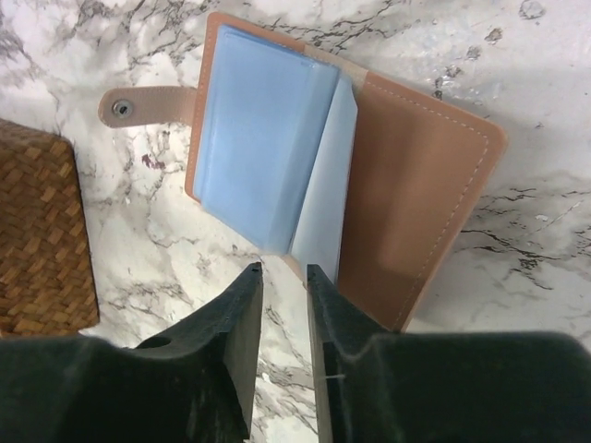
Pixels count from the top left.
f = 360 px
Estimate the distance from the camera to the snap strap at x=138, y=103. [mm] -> 190 mm
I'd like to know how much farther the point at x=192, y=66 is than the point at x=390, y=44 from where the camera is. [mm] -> 61 mm
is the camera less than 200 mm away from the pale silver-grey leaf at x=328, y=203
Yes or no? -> yes
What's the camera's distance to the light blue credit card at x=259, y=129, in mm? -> 172 mm
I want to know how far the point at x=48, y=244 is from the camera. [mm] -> 302 mm
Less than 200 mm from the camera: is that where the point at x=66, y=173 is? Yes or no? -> no
